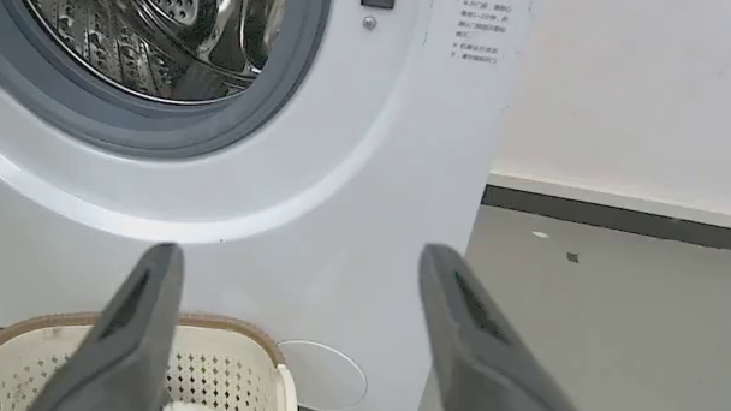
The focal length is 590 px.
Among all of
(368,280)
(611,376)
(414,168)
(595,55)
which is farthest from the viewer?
(595,55)

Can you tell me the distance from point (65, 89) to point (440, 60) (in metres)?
0.341

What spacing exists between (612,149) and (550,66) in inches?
6.74

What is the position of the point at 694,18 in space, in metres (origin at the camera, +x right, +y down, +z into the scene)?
(0.437, -0.250, 0.849)

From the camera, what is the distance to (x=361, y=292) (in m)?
0.529

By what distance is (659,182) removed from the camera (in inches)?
38.71

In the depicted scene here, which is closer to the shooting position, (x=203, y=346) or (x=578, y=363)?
(x=203, y=346)

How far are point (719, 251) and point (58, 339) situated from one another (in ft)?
3.311

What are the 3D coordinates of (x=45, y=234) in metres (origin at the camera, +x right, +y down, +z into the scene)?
(-0.324, 0.029, 0.560)

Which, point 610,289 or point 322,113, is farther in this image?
point 610,289

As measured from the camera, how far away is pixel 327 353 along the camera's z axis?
0.581 metres

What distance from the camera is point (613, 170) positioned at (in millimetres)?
984

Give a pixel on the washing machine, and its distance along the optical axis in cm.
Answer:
(243,197), 51.1 cm

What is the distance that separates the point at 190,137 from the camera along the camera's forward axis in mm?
487

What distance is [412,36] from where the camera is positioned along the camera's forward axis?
1.345 ft

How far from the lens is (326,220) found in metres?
0.490

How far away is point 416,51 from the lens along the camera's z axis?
40.8cm

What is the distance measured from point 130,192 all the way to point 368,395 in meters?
0.316
